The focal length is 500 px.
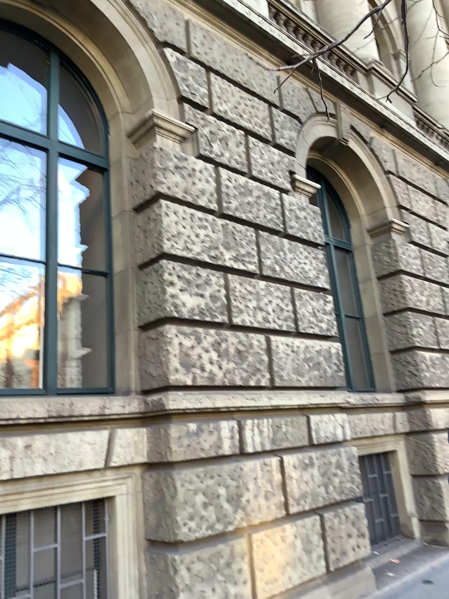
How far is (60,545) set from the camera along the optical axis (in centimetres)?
321

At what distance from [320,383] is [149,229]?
2.19 metres

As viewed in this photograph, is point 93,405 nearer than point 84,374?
Yes

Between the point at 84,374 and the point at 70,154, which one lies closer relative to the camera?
the point at 70,154

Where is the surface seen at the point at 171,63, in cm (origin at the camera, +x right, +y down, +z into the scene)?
(-47, -205, 445)

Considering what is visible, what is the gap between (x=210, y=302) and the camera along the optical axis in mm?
4008

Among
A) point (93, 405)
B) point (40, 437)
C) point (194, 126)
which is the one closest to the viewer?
point (40, 437)

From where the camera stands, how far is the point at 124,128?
4387 millimetres

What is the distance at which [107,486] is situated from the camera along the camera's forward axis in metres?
3.37

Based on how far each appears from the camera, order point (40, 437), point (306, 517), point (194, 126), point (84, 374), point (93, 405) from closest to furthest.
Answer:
1. point (40, 437)
2. point (93, 405)
3. point (306, 517)
4. point (194, 126)
5. point (84, 374)

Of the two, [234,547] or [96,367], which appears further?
[96,367]

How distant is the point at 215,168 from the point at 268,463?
2.57m

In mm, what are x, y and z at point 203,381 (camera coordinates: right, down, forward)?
(-150, 661, 3727)

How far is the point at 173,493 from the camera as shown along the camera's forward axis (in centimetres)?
340

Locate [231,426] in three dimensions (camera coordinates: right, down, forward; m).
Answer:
(0.06, 1.02, 3.84)

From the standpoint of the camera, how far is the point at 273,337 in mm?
4441

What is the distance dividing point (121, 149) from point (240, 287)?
159 centimetres

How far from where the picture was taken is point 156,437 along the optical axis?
3.54 metres

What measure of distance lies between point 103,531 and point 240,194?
9.84 feet

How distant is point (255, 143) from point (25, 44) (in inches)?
87.1

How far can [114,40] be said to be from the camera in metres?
4.27

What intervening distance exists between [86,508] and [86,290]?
79.8 inches

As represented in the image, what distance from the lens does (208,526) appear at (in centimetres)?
347
